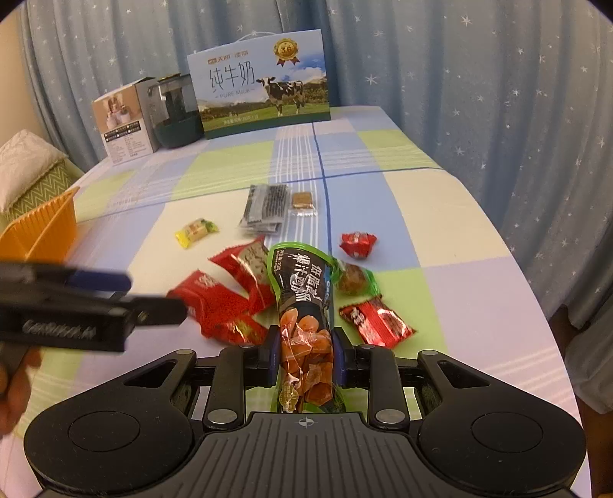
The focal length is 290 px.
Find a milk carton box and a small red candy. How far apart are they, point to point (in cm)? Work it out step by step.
Milk carton box: pixel (261, 84), depth ≈ 48.9 cm
Small red candy: pixel (358, 245), depth ≈ 23.1 cm
Offset in the image plane ≈ 37.0 cm
Depth offset = 48.9 - 23.1 = 25.8 cm
Distance = sqrt(offset in the image plane^2 + depth offset^2) = sqrt(37.0^2 + 25.8^2) = 45.1 cm
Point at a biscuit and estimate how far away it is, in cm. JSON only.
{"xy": [303, 201], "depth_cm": 30.3}
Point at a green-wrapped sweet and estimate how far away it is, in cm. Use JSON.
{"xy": [353, 280], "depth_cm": 20.9}
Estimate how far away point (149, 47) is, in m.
0.662
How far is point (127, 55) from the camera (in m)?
0.693
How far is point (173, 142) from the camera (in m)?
0.548
